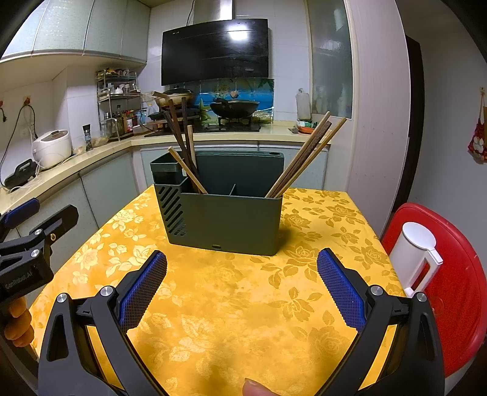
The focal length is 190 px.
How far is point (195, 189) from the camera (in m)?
0.301
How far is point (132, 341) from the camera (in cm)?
16.0
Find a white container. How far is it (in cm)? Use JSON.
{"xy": [303, 102], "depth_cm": 119.7}
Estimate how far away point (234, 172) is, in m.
0.302
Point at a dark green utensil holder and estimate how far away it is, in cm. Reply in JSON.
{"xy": [234, 219], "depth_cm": 29.0}
